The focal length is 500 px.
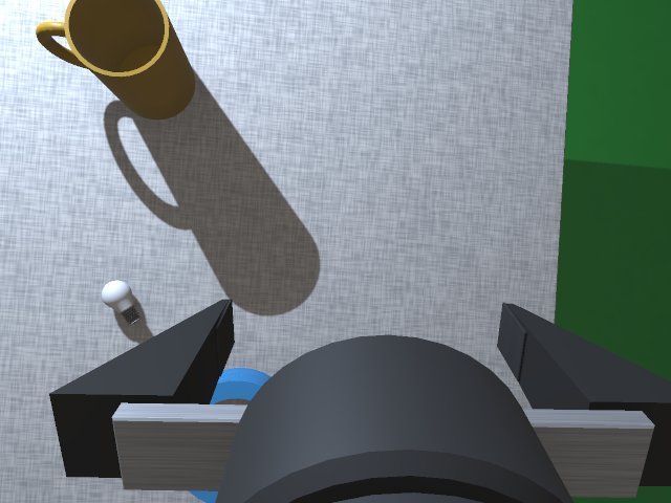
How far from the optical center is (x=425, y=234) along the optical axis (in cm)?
48.6

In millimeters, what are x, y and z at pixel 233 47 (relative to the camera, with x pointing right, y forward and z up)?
(-95, 466, 190)

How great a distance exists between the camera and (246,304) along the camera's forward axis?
1.528ft

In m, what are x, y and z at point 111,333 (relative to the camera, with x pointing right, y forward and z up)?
(-0.202, 0.452, -0.074)

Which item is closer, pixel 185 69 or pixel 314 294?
pixel 185 69

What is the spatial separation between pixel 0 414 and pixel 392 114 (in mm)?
448

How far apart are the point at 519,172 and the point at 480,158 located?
0.042m

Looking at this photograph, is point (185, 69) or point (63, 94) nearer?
point (185, 69)

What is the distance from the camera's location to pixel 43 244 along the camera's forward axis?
1.463 ft

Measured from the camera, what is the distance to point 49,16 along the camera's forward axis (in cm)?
44.8

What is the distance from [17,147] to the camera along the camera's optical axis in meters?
0.444

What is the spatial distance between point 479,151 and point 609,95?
50.92 inches

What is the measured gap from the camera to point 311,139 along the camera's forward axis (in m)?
0.474

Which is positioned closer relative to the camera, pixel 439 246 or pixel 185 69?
pixel 185 69

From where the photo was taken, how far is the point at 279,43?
0.471m

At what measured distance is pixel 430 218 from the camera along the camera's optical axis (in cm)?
48.7

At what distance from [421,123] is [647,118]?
139.2 cm
